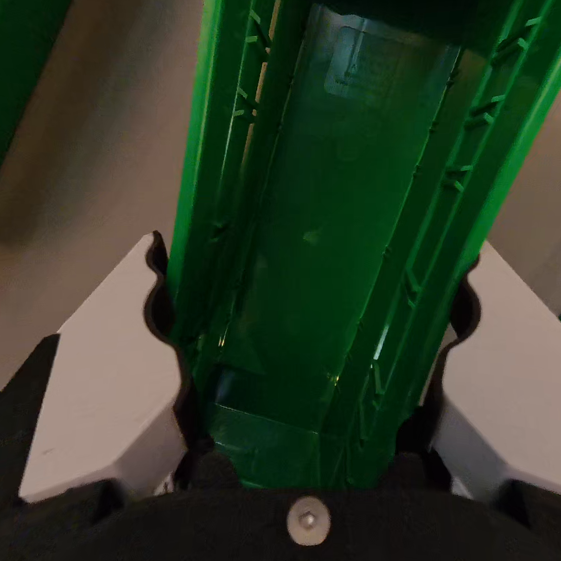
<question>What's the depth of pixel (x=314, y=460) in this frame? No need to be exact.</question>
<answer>From the lens, pixel (x=314, y=460) is about 22 centimeters away.</answer>
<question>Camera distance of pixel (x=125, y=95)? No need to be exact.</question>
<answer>The range from the camera to pixel (x=125, y=95) is 21 centimeters.</answer>
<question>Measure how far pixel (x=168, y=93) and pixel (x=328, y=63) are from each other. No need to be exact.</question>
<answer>The distance separating pixel (x=168, y=93) and pixel (x=328, y=63) is roughly 9 centimeters.</answer>
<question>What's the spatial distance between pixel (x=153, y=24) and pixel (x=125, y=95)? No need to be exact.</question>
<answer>Between pixel (x=153, y=24) and pixel (x=125, y=95), the distance is 4 centimeters.</answer>
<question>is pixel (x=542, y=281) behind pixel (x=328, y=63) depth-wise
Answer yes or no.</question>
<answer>Yes.</answer>
